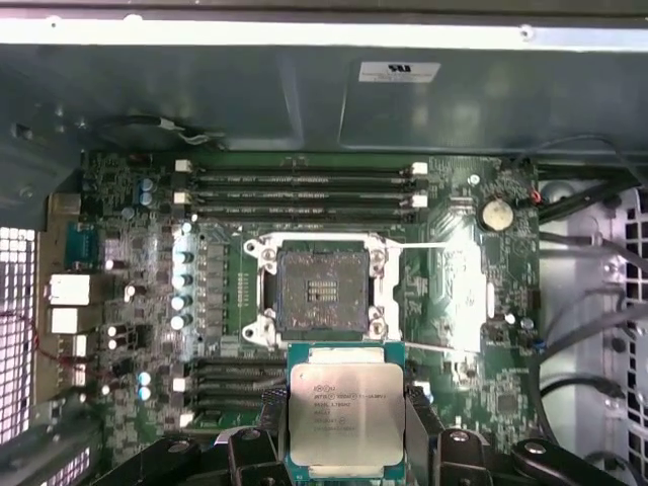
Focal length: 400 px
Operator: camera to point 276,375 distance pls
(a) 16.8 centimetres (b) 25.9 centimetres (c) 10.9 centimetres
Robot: (b) 25.9 centimetres
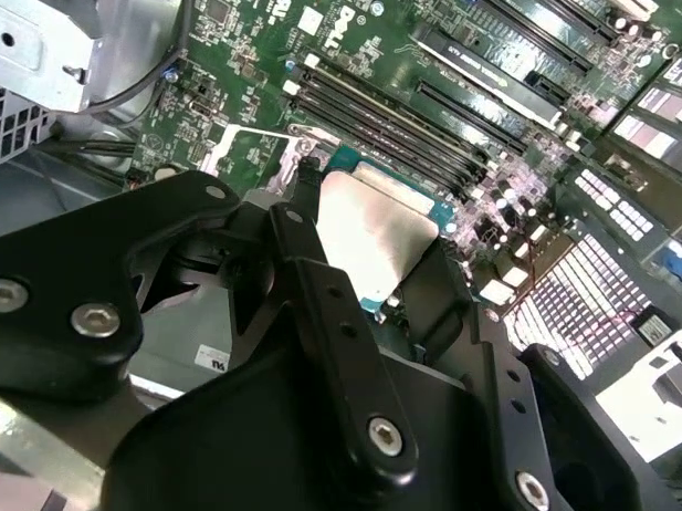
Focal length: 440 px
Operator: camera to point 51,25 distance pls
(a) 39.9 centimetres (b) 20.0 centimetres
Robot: (b) 20.0 centimetres
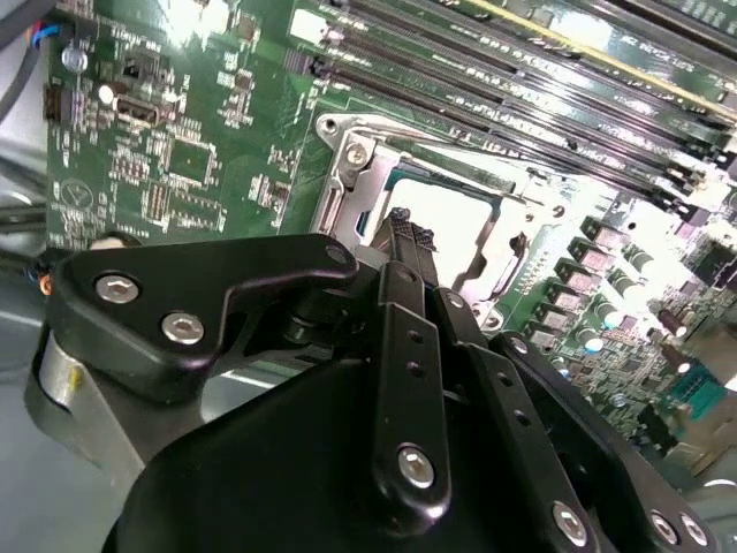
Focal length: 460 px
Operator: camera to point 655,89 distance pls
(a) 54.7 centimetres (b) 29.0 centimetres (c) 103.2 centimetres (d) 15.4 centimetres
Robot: (d) 15.4 centimetres
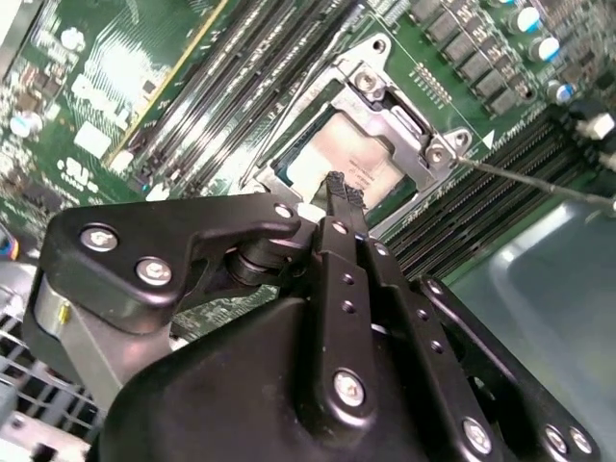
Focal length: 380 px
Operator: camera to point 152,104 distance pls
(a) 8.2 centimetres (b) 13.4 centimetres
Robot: (b) 13.4 centimetres
